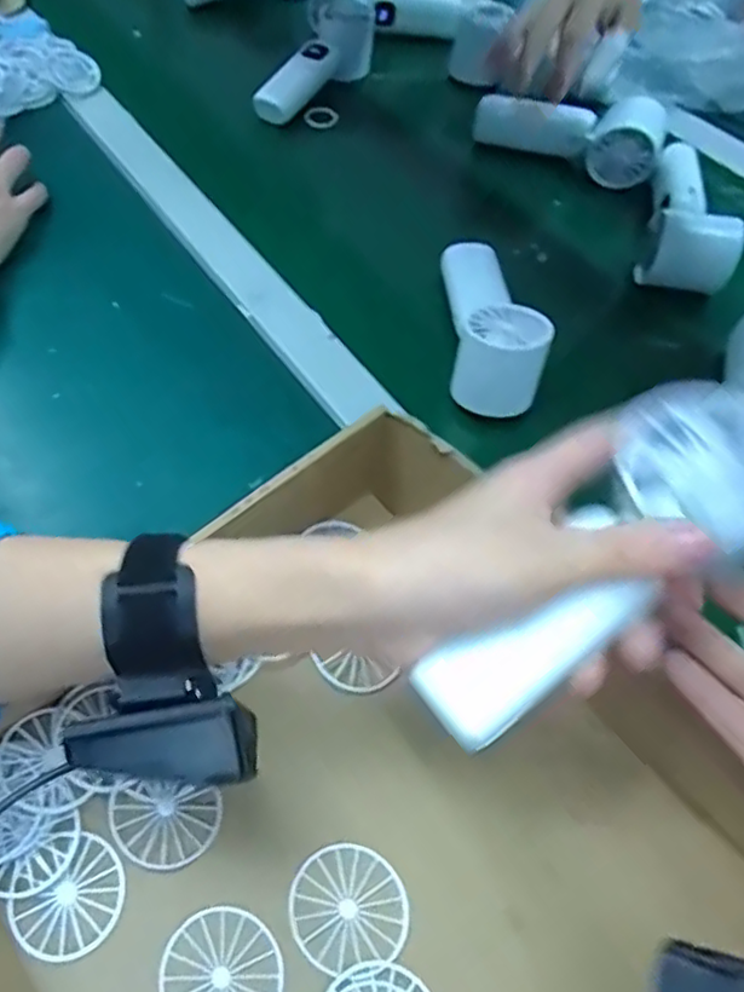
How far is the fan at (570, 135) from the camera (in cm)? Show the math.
Edge pixels: (473, 139), (665, 141)
Real size ≈ 16.5 cm
Size in pixels = sqrt((665 - 473)^2 + (141 - 139)^2) = 192 px
Focal length ≈ 730 px
Distance from the camera = focal length * real size / size in pixels = 730 * 16.5 / 192 = 62.7 cm
